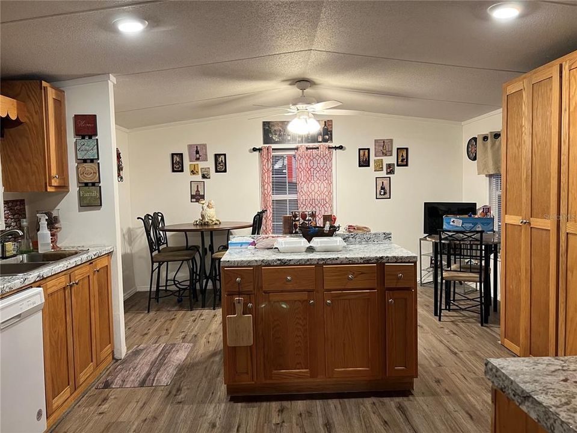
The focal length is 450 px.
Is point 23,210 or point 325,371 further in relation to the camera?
point 23,210

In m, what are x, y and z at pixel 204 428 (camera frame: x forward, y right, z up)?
(2.63, -0.49, -1.24)

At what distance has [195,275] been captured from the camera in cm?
595

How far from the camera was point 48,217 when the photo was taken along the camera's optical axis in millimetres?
3532

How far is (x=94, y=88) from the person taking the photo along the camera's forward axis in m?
3.52

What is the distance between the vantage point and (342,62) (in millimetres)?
3837

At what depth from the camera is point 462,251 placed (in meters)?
5.65

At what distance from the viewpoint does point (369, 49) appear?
3.35m

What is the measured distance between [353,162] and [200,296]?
2.79 metres

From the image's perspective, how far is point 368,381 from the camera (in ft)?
9.79

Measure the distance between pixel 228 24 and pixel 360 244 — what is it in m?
1.82

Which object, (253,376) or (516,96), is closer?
(253,376)

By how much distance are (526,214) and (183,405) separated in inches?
109

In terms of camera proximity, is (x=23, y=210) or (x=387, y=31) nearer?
(x=387, y=31)

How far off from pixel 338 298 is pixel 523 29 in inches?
78.9

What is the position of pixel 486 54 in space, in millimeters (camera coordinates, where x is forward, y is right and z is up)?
(3250, 1432, 1171)

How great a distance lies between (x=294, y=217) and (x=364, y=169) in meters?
2.90

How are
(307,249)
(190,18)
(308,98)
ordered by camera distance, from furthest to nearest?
1. (308,98)
2. (307,249)
3. (190,18)

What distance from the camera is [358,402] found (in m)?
2.90

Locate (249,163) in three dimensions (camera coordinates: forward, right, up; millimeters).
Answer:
(6239, -535, 735)

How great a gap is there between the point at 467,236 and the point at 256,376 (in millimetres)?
2702

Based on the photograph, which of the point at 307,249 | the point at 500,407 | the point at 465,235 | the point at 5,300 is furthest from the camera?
the point at 465,235

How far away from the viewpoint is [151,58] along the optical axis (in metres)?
3.20
